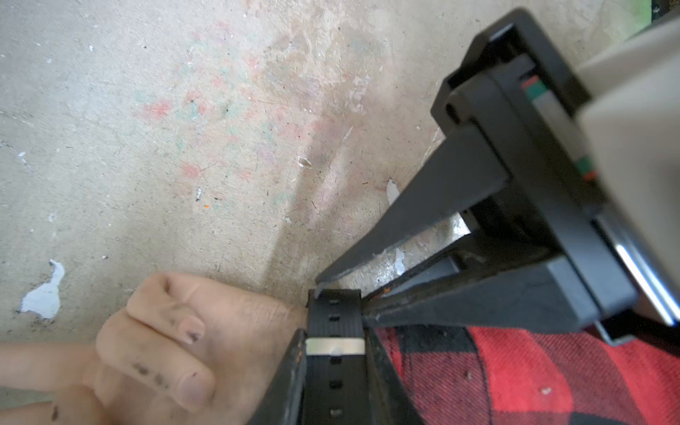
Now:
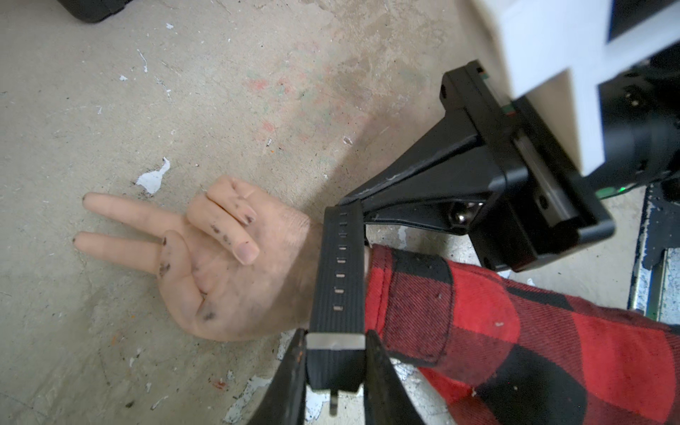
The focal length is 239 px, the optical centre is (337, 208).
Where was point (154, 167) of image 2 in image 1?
[41, 278]
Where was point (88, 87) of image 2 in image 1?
out of view
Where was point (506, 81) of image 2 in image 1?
moved
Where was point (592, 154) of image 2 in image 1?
out of view
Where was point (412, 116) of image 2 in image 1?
[378, 104]
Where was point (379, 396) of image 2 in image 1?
on the gripper
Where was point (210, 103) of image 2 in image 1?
[94, 158]
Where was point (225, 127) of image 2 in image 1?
[128, 189]
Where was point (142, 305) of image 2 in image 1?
out of view
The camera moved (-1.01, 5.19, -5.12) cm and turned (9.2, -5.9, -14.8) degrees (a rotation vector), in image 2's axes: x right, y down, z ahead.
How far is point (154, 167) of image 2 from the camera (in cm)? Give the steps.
Match in image 1: (41, 278)
Lens distortion: small
Without the rotation = (41, 278) rotated by (-9.2, 5.9, 14.8) degrees = (77, 240)
Parallax in x = 77 − 154 = -77 px
Pixels from centre = 77 − 337 = -260 px
Depth = (focal length × move right − pixels from centre × move ahead) / parallax = (239 × (-1.01) − (-260) × (-5.12)) / (-77) = (-241.39 − 1331.2) / (-77) = -1572.59 / (-77) = 20.4 cm
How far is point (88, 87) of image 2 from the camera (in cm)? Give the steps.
Match in image 1: out of view, so can't triangulate
Depth by eye ≈ 22.8 cm
